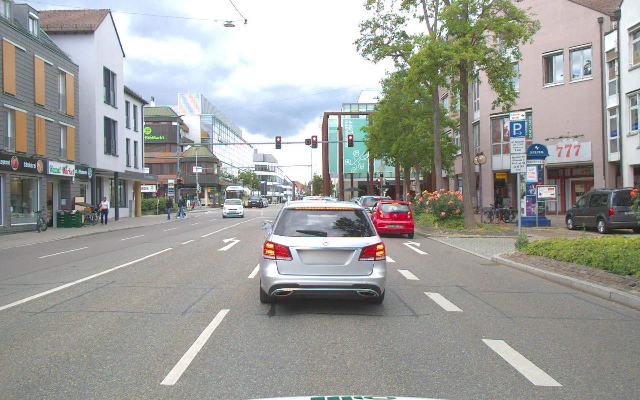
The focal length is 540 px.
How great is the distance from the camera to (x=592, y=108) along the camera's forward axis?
35055mm

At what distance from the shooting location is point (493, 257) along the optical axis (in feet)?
47.7

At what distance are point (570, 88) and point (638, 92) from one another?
6.88 m

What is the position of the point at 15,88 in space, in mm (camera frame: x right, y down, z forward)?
(-14072, -4696, 24473)

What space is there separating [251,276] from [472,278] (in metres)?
4.32

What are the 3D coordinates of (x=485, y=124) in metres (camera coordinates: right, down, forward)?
(12.14, -5.19, 40.85)

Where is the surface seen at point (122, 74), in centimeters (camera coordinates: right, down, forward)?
(-1463, -840, 3882)

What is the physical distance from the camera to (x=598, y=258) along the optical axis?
420 inches

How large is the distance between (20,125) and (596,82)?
110 feet

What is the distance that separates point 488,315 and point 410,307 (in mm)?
1075

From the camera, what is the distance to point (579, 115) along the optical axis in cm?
3563

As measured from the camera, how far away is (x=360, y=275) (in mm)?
6970

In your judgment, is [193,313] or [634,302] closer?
[193,313]

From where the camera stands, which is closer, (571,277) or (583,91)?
(571,277)

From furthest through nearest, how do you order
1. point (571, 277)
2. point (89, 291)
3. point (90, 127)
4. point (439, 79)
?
point (90, 127)
point (439, 79)
point (571, 277)
point (89, 291)

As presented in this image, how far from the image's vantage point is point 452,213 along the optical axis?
85.8 ft

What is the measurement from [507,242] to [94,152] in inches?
1030

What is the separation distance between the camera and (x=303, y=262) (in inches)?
273

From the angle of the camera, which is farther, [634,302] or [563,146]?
[563,146]

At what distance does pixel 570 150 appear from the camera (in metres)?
36.0

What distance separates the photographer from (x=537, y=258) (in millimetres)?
12438

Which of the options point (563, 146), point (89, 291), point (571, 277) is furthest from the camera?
point (563, 146)

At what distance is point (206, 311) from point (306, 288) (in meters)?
1.40
